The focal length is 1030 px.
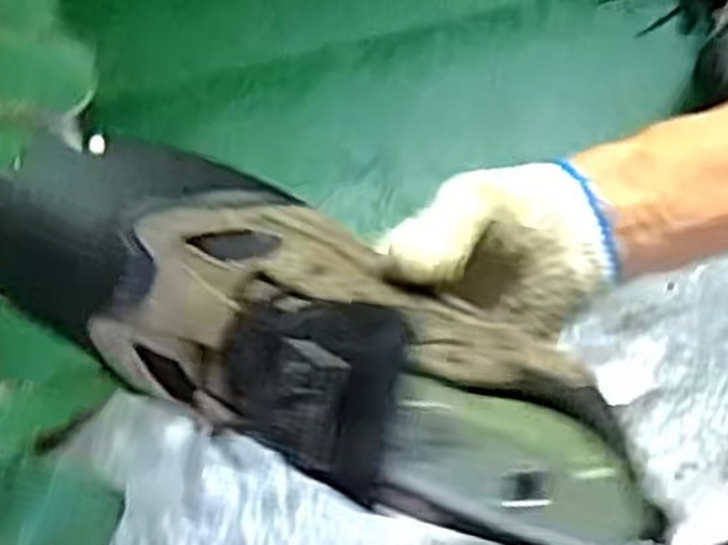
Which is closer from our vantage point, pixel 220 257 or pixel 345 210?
pixel 220 257

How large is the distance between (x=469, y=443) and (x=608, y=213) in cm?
17.2

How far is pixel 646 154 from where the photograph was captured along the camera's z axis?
0.486 metres

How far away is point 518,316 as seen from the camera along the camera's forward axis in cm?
49.1

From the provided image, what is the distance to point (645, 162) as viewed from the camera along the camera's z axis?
0.486 m

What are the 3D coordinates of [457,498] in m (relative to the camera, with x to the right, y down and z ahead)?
(0.034, 0.083, 0.371)

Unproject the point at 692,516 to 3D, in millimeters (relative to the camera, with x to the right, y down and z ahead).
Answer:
(245, 182, 749)

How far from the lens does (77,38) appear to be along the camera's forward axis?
851 mm

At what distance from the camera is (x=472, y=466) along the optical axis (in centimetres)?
36.7

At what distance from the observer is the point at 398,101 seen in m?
0.900

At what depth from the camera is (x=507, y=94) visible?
2.979 ft

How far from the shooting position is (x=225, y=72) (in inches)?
34.56

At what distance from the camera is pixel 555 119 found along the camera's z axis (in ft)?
2.991

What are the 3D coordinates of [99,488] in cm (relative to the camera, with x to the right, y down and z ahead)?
(-18.6, 15.3, 73.6)

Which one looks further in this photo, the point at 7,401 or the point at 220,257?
the point at 7,401

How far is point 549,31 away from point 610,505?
2.058ft

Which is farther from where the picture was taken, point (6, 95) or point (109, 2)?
point (109, 2)

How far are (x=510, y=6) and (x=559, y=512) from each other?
638 millimetres

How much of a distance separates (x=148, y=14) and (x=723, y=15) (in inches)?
18.58

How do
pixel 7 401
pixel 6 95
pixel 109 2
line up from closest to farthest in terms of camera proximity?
pixel 7 401
pixel 6 95
pixel 109 2

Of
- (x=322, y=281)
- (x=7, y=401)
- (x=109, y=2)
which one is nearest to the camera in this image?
(x=322, y=281)

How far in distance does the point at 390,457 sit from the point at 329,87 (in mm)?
569

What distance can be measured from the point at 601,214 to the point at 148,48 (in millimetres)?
505
